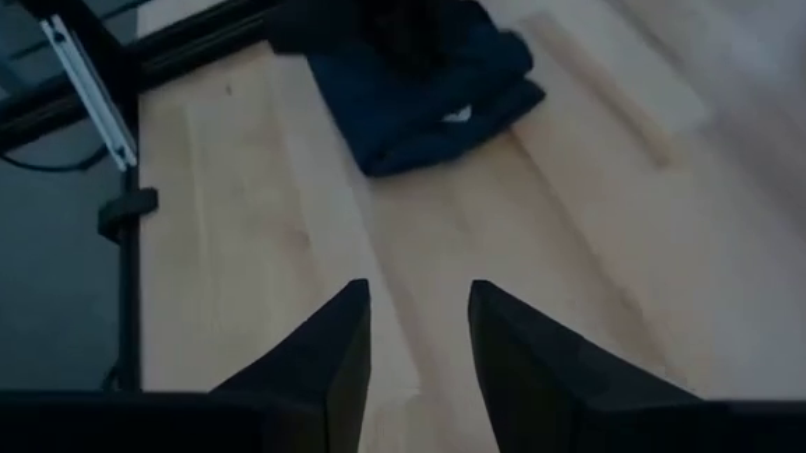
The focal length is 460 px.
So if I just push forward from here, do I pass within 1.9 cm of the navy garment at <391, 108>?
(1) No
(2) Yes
2

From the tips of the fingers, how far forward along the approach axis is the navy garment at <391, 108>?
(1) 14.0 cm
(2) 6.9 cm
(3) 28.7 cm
3

